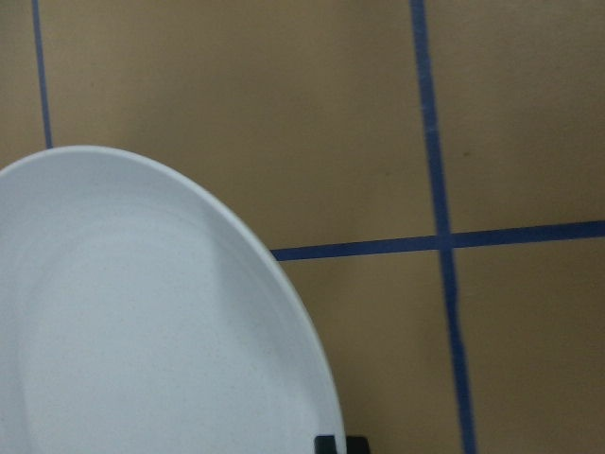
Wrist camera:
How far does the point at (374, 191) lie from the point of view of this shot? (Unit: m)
0.321 m
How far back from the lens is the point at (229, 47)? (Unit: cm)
36.9 cm
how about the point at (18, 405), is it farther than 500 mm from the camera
no
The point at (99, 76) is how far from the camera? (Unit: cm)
43.4 cm
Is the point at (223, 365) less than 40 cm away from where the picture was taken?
yes
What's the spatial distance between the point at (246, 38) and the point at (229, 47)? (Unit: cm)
1.8 cm
